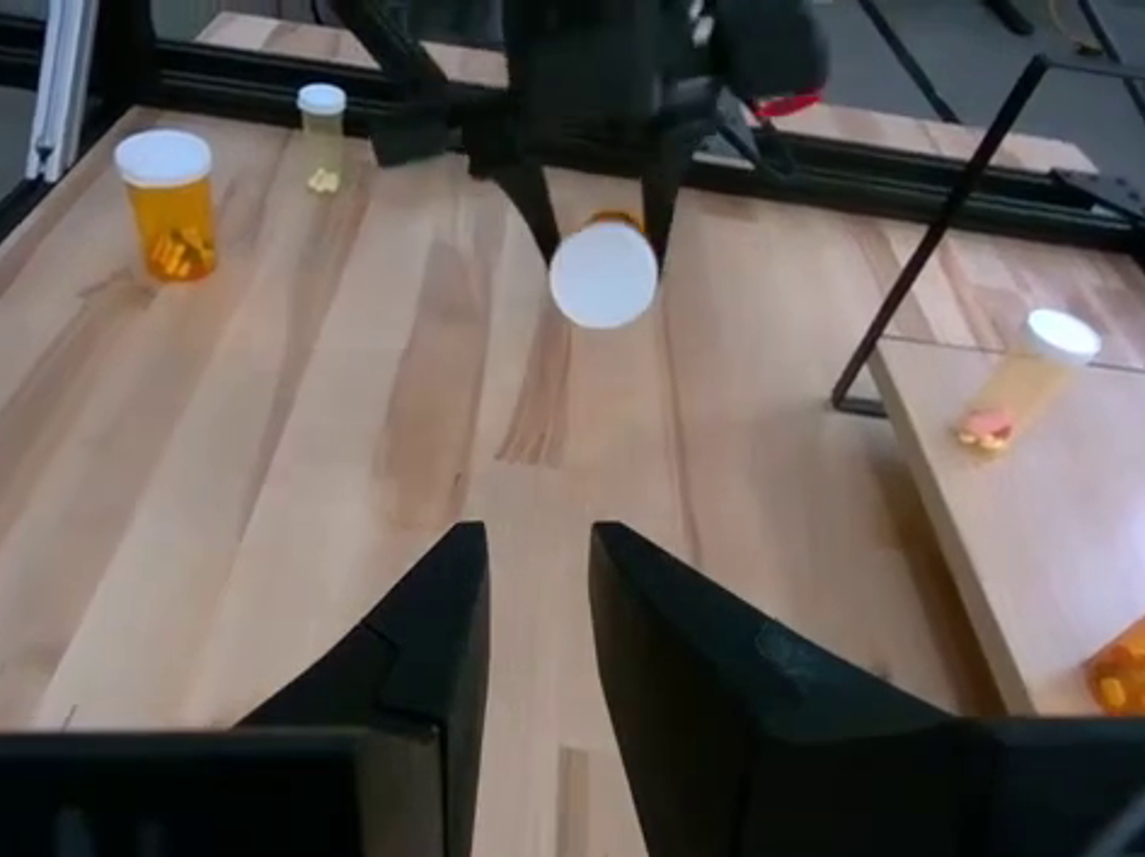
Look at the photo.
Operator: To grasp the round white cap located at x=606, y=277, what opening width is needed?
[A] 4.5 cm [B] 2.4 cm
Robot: A
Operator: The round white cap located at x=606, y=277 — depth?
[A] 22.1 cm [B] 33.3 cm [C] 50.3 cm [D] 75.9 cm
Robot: B
